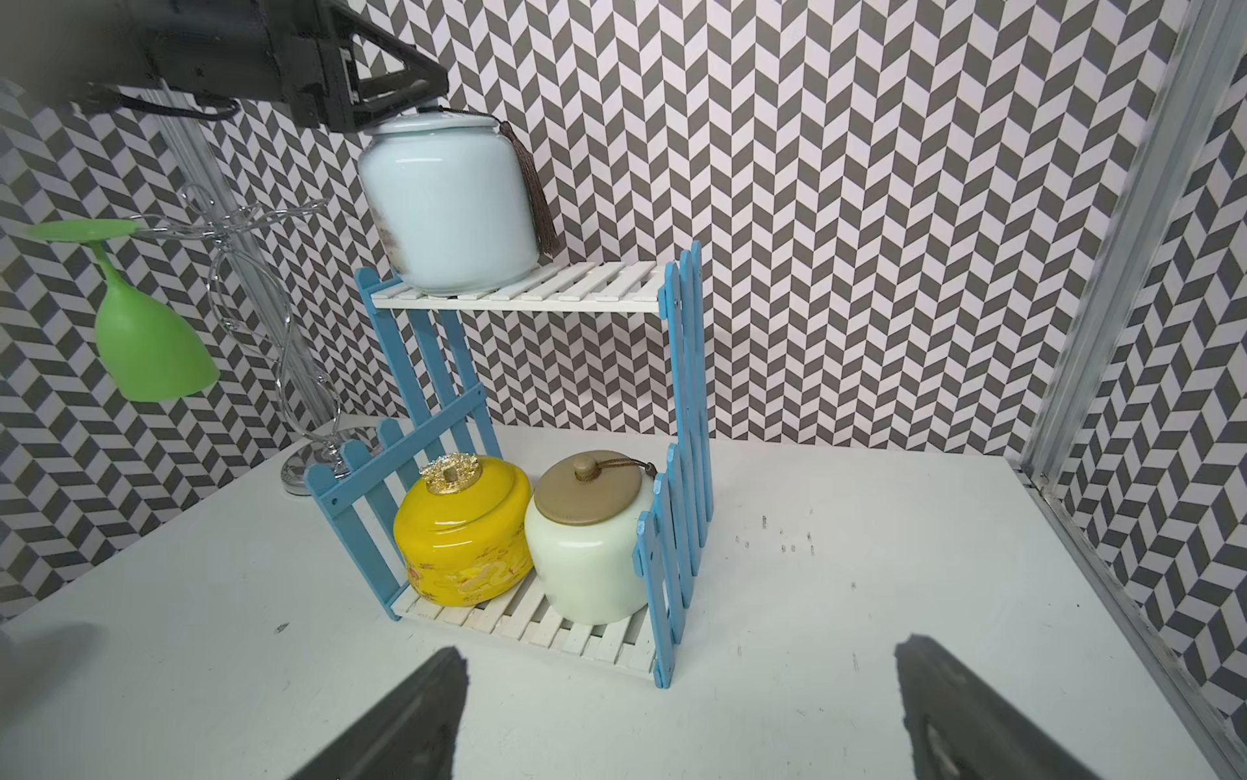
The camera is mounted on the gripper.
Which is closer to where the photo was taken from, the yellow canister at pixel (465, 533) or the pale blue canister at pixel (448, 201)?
the pale blue canister
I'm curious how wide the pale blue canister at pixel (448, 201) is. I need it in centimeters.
roughly 12.7 cm
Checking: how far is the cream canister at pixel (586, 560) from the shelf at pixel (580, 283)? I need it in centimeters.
roughly 21.2 cm
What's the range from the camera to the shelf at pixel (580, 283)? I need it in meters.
roughly 0.352 m
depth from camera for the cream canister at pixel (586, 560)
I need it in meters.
roughly 0.360 m
